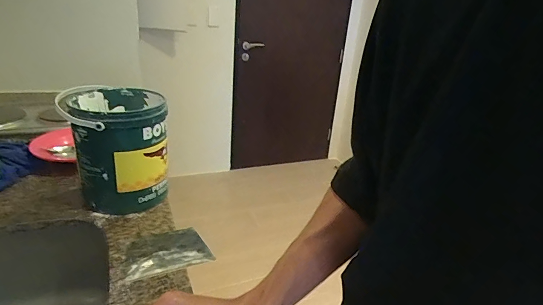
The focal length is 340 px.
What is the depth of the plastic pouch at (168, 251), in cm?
55.9
